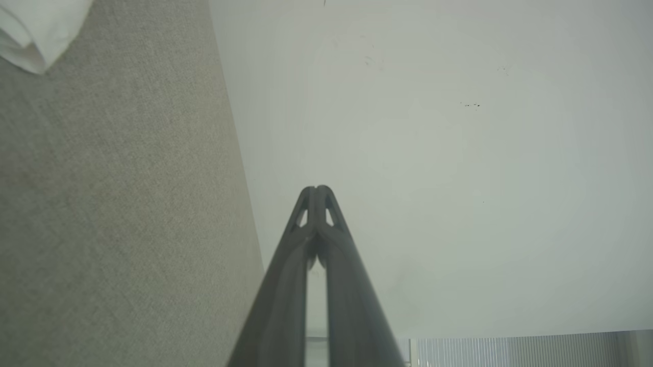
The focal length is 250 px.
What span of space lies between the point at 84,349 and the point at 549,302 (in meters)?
1.22

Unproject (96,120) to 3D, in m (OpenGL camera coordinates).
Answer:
(-0.135, 0.033, -0.142)

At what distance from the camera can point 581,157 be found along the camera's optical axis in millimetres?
609

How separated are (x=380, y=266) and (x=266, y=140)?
58.1 cm

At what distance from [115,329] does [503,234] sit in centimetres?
94.0

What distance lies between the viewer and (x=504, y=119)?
577mm

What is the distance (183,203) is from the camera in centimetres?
22.7

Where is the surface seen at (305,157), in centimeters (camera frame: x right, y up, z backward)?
(-5.0, 4.8, -64.5)

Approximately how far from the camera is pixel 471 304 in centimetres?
88.6

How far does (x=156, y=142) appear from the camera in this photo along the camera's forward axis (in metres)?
0.19

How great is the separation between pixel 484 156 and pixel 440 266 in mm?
433

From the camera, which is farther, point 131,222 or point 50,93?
point 131,222

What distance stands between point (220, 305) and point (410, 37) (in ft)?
1.85

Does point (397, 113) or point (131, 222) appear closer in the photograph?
point (131, 222)

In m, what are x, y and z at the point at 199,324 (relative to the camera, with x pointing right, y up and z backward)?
(-0.132, -0.157, -0.256)

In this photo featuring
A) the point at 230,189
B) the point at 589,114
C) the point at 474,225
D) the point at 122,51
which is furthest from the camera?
the point at 474,225

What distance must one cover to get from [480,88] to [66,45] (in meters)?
0.65

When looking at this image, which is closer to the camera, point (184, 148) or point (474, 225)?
point (184, 148)

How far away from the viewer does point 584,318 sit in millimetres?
832

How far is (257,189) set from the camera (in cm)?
70.1

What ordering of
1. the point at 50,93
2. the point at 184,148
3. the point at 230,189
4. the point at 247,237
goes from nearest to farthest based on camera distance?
the point at 50,93 → the point at 184,148 → the point at 230,189 → the point at 247,237

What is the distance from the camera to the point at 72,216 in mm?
130

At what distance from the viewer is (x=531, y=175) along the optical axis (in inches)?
25.84
